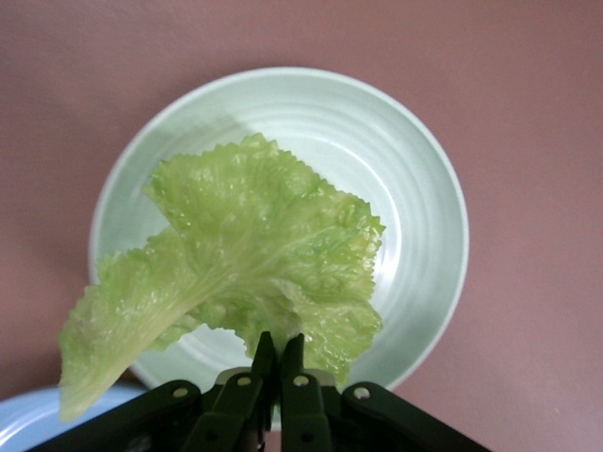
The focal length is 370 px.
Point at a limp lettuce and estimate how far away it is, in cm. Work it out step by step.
Pixel: (265, 249)
Endpoints: (87, 287), (378, 247)
Size in pixels = √((378 - 87)² + (287 - 247)²) = 294 px
True size ≈ 12.2 cm
Distance = focal length · true size / size in pixels = 370 · 12.2 / 294 = 15.4 cm
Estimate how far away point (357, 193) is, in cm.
20.7
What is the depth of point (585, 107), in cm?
23.1
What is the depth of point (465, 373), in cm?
26.2
